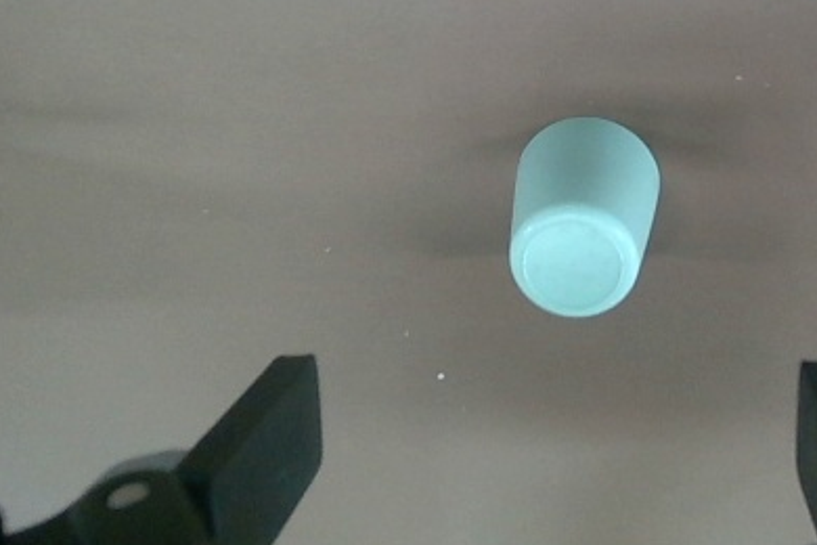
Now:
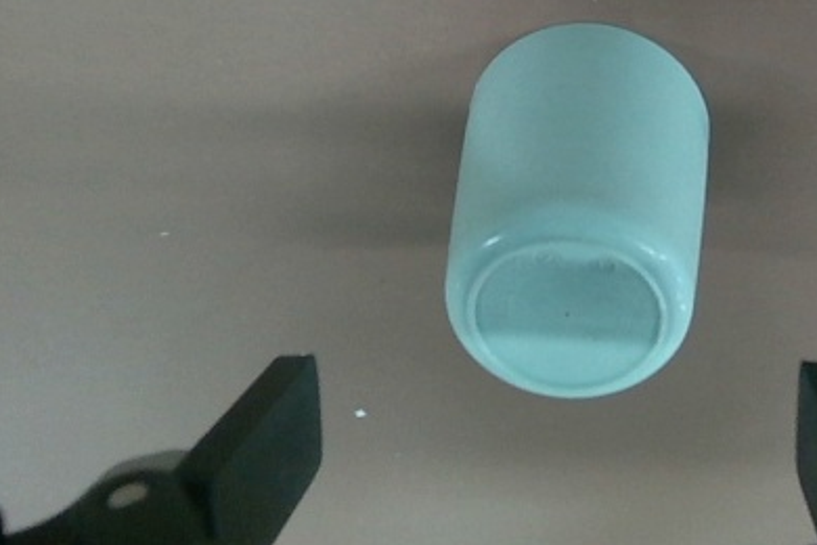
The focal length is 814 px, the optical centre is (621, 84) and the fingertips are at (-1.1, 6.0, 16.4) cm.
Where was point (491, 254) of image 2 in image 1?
[532, 232]
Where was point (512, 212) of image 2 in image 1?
[542, 210]
